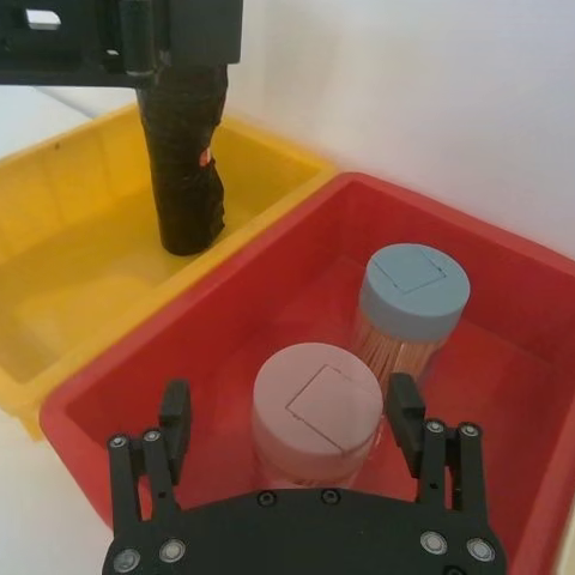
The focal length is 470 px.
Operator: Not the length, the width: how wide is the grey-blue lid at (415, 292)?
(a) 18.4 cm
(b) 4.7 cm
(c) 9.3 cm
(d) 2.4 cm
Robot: (b) 4.7 cm
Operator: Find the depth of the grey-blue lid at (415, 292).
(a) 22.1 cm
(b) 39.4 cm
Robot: (a) 22.1 cm
